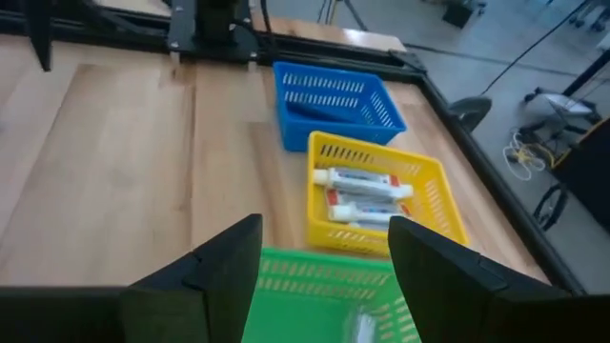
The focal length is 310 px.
Operator: Looking down the gripper's axis, how far ahead of the tips is the yellow bin seen at (362, 194)? No need to be exact.
Robot: 0.21 metres.
Operator: how far is the green bin seen at (315, 295) in front of gripper along the direction its pointing
No need to be exact.
Robot: 0.12 metres.
Operator: gripper cam: up or down to line up with the green bin seen at (315, 295)?
Robot: Down.
Operator: How far across, left or right, is the yellow bin seen at (362, 194) from the jaws? No need to be exact.
Robot: Right 0.05 metres.
